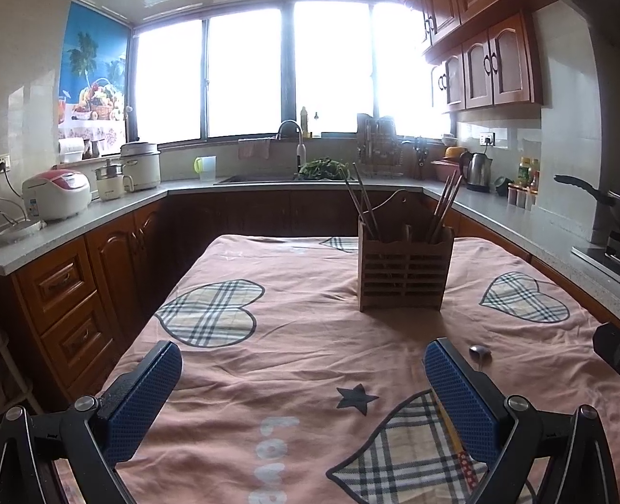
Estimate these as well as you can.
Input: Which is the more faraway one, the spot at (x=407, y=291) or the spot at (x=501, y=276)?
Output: spot at (x=501, y=276)
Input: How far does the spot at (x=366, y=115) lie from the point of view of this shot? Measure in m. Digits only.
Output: 1.799
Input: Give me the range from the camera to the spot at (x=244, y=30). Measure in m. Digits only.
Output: 1.826
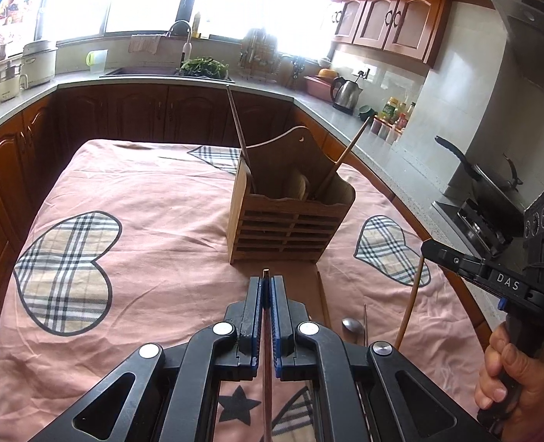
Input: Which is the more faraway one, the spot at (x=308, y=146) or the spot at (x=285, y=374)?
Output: spot at (x=308, y=146)
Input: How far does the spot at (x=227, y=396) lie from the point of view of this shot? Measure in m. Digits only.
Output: 0.186
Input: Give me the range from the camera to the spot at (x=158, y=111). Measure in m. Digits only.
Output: 1.092
